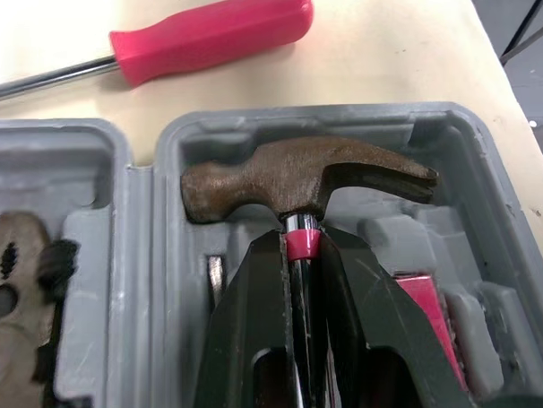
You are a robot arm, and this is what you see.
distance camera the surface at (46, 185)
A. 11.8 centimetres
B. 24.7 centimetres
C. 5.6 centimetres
A

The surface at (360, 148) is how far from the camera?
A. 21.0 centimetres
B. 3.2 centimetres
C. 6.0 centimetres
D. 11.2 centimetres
D

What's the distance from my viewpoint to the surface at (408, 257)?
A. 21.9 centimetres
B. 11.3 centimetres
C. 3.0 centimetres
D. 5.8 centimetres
B

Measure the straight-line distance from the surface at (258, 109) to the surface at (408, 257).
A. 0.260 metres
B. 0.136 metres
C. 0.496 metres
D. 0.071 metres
D

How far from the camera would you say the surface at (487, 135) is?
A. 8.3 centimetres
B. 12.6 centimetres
B

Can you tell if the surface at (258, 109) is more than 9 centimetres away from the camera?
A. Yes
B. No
A

